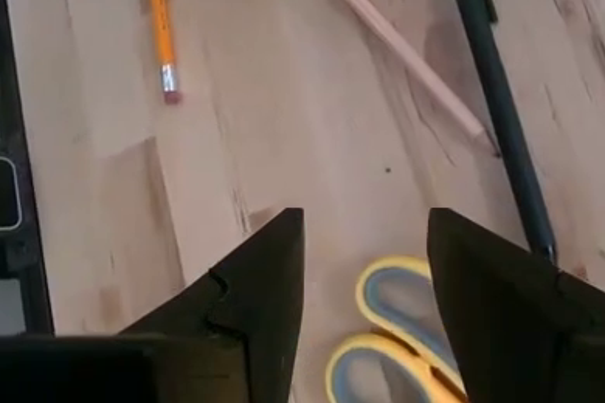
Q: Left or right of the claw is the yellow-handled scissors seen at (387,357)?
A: right
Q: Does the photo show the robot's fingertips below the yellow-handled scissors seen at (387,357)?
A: no
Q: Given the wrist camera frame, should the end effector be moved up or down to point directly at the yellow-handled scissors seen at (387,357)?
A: down
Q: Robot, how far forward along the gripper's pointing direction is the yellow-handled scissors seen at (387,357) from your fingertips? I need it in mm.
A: 67 mm
